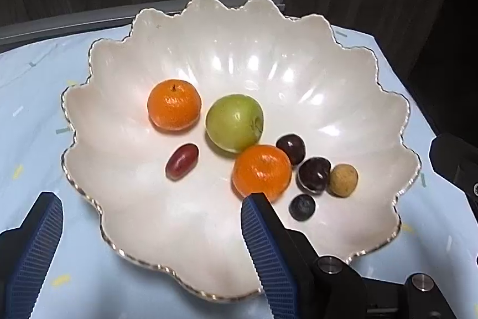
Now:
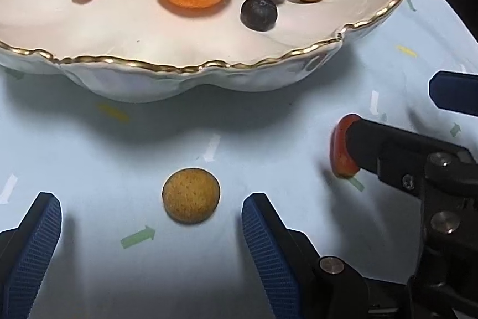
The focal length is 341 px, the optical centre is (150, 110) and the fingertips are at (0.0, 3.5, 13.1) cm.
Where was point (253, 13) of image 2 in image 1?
[298, 209]
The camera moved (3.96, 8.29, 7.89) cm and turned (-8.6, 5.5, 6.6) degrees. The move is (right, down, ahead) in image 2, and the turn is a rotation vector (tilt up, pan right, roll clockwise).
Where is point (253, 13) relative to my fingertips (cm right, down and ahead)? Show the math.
Match in image 1: (298, 209)
Lens distortion: too large to triangulate
Estimated depth ≈ 18.1 cm
Right of the camera ≈ 5.8 cm
Down from the camera ≈ -5.5 cm
Offset = (right, down, depth) − fingertips = (5.8, -5.5, 18.1) − (0.0, 3.5, 13.1) = (5.8, -9.0, 5.0) cm
If I closed now, would that point be between the fingertips? no
